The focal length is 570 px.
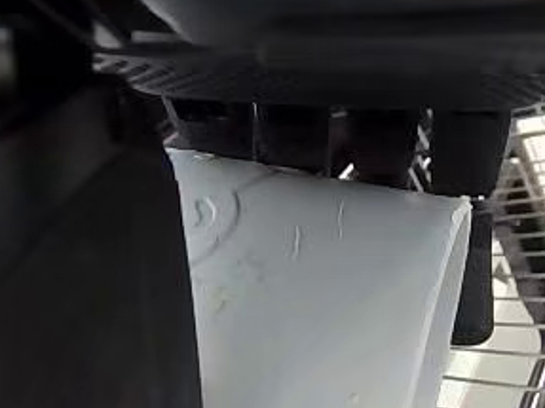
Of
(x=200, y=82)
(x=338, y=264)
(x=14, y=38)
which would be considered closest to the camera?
(x=14, y=38)

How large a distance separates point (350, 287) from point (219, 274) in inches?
1.02

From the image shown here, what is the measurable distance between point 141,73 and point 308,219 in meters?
0.053

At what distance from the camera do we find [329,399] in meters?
0.101

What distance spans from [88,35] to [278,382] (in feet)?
0.224

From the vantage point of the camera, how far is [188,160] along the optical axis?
0.129 m

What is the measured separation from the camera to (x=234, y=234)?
4.69 inches

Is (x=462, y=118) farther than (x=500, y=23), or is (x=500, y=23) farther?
(x=462, y=118)

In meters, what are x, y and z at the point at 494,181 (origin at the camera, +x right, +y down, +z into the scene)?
(0.048, -0.005, 0.118)

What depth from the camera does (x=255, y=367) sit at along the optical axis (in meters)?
0.107

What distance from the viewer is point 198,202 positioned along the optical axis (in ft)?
0.406

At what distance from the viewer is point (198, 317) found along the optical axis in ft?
0.370

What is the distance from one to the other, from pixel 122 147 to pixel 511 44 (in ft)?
0.143

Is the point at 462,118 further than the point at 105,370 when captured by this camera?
Yes

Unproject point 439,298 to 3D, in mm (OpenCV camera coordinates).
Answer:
(31, 18, 106)

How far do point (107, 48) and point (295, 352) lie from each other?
65 mm

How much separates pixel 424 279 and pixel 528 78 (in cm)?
4.7

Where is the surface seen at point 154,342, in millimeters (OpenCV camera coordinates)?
(-13, 16, 70)

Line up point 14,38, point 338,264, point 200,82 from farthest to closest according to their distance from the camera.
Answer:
point 338,264, point 200,82, point 14,38

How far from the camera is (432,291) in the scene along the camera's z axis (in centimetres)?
10.6

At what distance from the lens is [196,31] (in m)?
0.061

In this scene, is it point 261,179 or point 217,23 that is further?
point 261,179

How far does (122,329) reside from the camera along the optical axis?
0.065 meters
